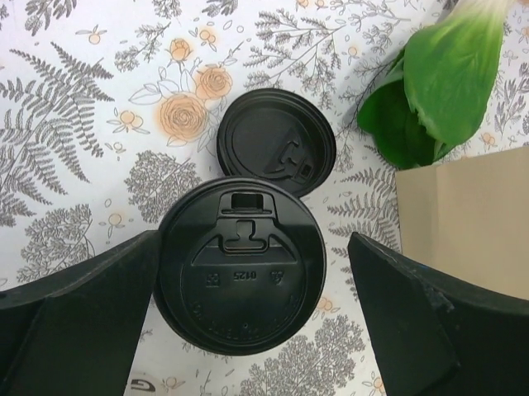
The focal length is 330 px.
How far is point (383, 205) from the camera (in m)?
0.311
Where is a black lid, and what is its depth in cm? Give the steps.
Position in the image: (241, 275)
Edges: (233, 354), (249, 179)
Size in pixels = √((249 − 233)² + (354 − 179)²) = 176 px
Actual size ≈ 8.5 cm
Distance = focal length × actual size / size in pixels = 330 × 8.5 / 176 = 15.9 cm
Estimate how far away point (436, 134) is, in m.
0.251
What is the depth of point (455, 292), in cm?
8.0
